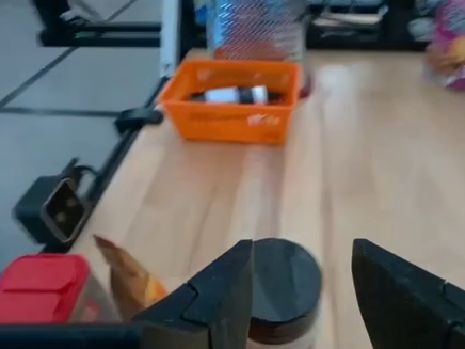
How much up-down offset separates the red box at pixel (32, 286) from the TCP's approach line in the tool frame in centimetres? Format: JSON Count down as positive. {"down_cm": 5.7}
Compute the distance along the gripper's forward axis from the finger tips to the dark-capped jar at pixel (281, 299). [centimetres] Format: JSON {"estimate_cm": 2.5}
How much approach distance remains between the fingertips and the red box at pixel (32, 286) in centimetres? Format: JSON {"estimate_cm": 6.1}
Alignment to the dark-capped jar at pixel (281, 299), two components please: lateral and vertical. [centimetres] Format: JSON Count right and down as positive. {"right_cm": -0.5, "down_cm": 3.7}
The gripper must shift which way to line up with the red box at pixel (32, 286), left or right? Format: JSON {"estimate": "left"}
